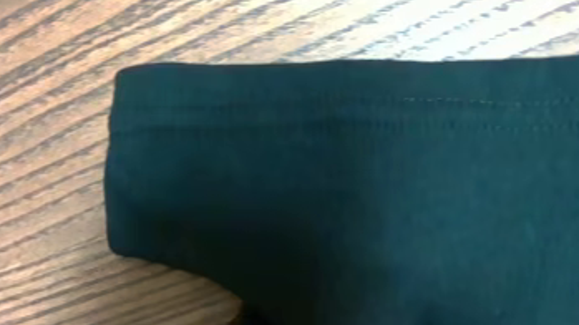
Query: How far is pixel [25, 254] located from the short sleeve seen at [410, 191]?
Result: 4.1 inches
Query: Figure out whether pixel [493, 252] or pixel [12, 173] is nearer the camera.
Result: Pixel [493, 252]
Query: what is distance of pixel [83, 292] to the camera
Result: 5.7 inches
